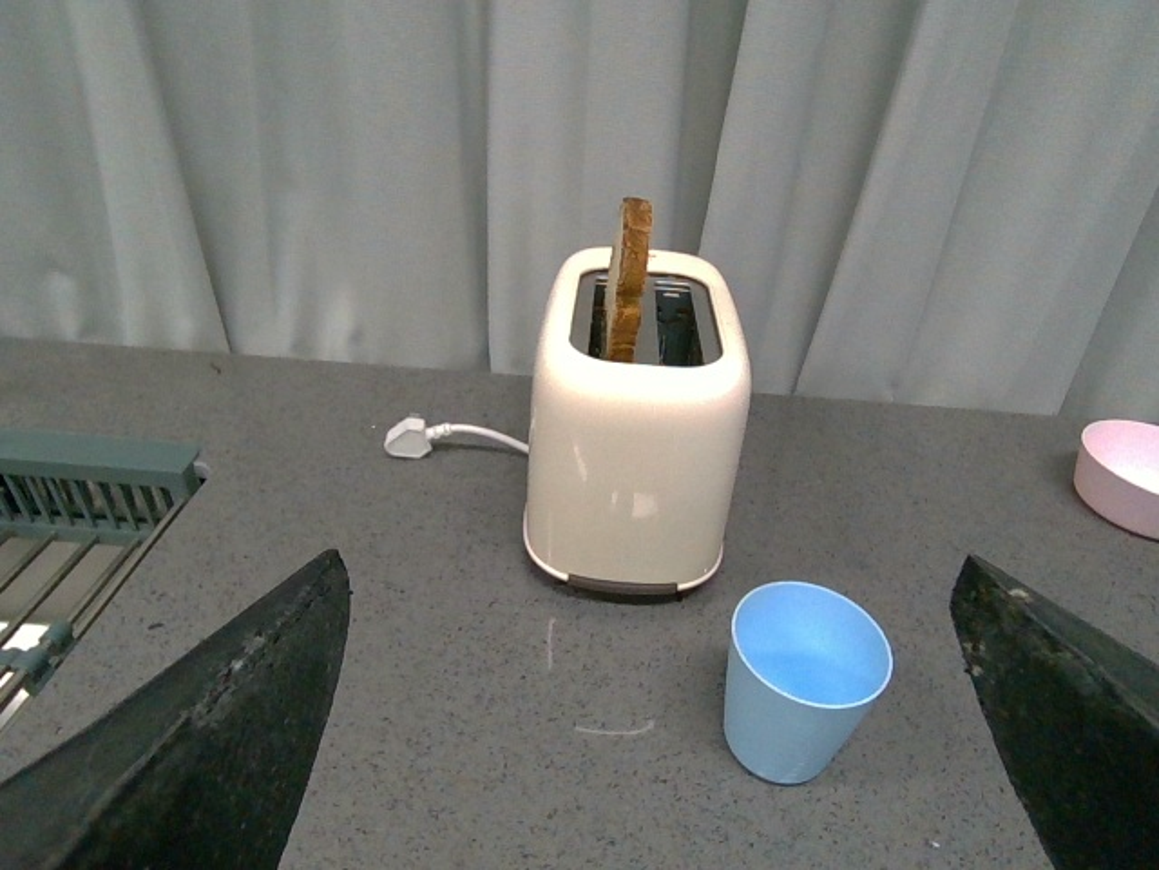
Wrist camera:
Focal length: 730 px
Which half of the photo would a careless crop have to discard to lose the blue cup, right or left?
right
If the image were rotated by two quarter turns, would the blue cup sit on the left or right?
left
